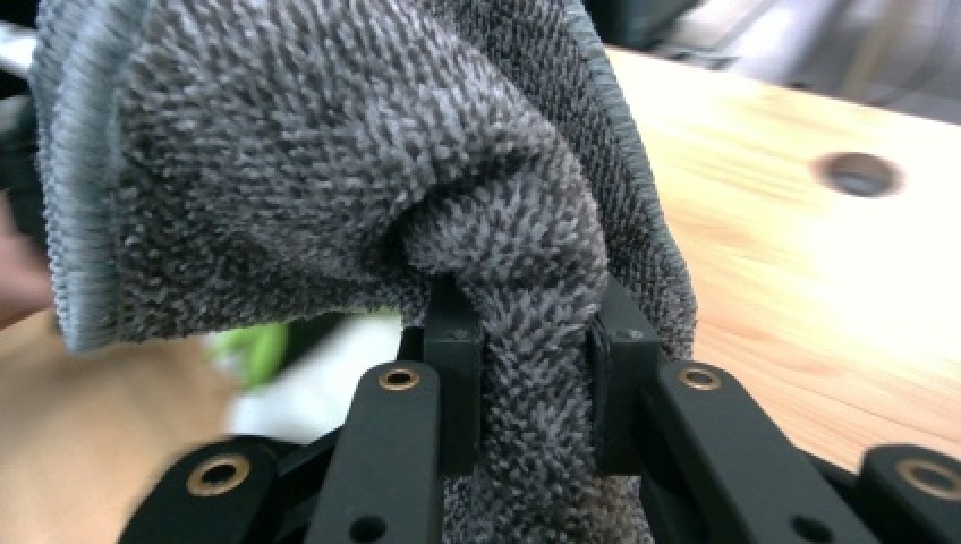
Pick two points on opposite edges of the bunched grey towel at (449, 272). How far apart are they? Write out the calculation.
Physical size ≈ 12.1 cm
Endpoints: (53, 272), (687, 272)
Apparent size = 687 - 53 = 634 px
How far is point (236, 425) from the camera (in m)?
0.284
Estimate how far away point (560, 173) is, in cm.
7.9
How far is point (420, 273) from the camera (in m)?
0.093
